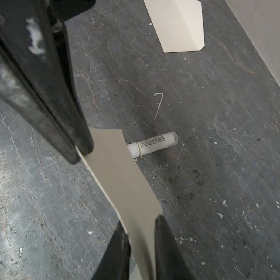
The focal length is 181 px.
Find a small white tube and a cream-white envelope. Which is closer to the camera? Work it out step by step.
Small white tube: pixel (153, 144), depth ≈ 33.1 cm
Cream-white envelope: pixel (176, 21), depth ≈ 51.9 cm
Comparison: 33.1 < 51.9
Closer: small white tube
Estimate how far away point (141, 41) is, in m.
0.457
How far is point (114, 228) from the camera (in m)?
0.285
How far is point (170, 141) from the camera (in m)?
0.345
